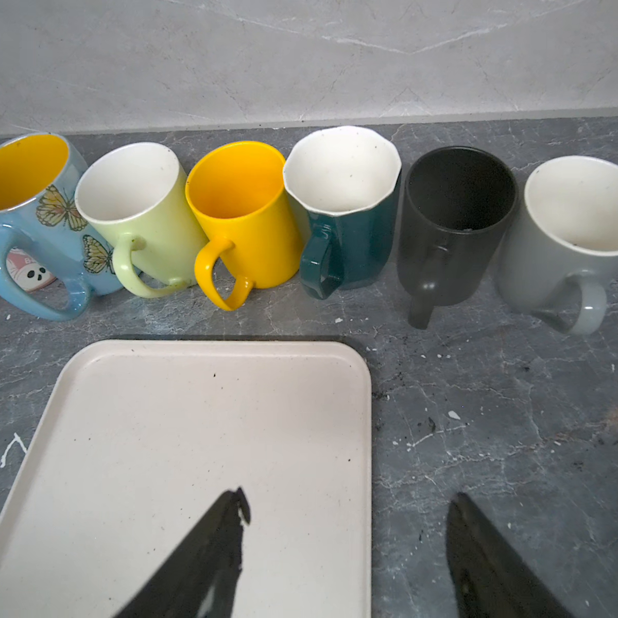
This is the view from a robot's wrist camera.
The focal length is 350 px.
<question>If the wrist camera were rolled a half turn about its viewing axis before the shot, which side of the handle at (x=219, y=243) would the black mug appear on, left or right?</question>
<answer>left</answer>
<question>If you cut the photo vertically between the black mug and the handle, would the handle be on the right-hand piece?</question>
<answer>no</answer>
